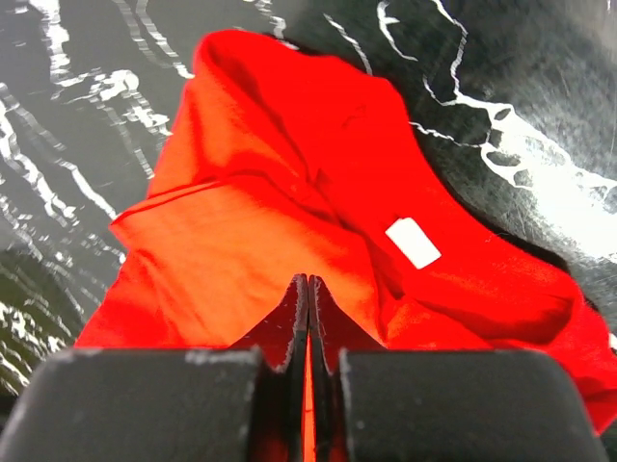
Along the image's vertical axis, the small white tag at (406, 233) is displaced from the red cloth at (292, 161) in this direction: down.
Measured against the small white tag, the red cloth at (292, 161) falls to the left in the image.
